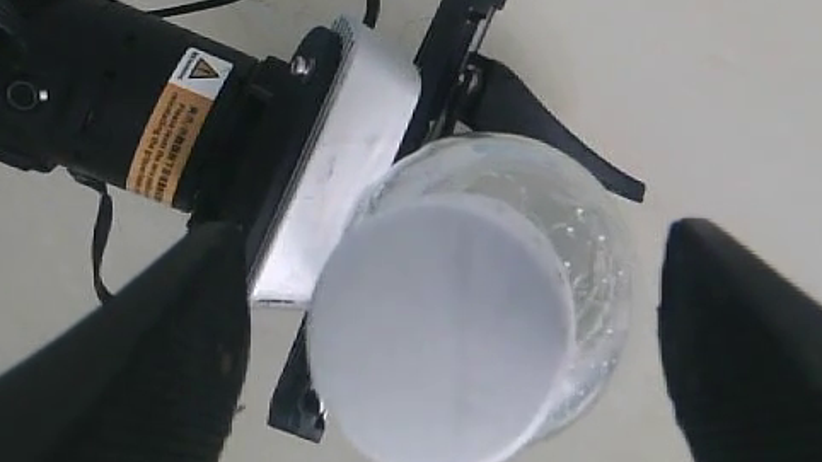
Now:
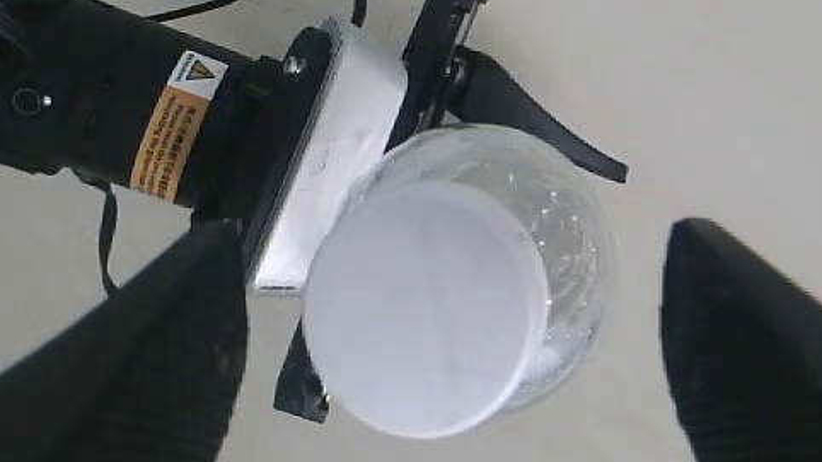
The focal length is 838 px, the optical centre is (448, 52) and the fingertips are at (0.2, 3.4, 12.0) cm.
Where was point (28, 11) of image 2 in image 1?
[26, 1]
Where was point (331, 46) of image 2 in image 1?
[342, 48]
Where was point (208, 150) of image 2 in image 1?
[209, 152]
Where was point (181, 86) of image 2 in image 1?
[183, 84]
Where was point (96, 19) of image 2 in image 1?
[97, 12]
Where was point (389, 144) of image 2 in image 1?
[400, 151]
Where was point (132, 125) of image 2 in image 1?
[131, 123]
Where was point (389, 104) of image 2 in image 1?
[401, 110]
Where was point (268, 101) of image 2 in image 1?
[274, 103]
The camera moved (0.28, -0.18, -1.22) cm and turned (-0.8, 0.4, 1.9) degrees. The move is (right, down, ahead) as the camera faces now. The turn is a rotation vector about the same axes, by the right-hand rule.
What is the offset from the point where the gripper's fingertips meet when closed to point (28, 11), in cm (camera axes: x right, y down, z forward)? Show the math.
Match in image 1: (26, 1)
Lens distortion: small, but the shift is too small to rely on once the turn is undone
Depth ≈ 26.6 cm
Right of the camera = (x − centre x) × depth / focal length = (28 − 448) × 26.6 / 838 = -13.3 cm
Down from the camera = (y − centre y) × depth / focal length = (11 − 52) × 26.6 / 838 = -1.3 cm
Offset = (right, down, depth) − fingertips = (-13.3, -1.3, 26.6) − (0.2, 3.4, 12.0) = (-13.5, -4.7, 14.6) cm
Is that point where the fingertips would close? no
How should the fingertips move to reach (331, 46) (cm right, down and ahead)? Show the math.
Match in image 1: (342, 48)
Lens distortion: small
Corrected for the turn = (342, 48) rotated by (0.8, -0.4, -1.9) degrees = (336, 40)
Shift in y = 40 − 46 = -6 px, too small to triangulate
Depth ≈ 22.4 cm
Right of the camera = (x − centre x) × depth / focal length = (331 − 448) × 22.4 / 838 = -3.1 cm
Down from the camera = (y − centre y) × depth / focal length = (46 − 52) × 22.4 / 838 = -0.2 cm
Offset = (right, down, depth) − fingertips = (-3.1, -0.2, 22.4) − (0.2, 3.4, 12.0) = (-3.3, -3.6, 10.4) cm
Is that point where the fingertips would close? no
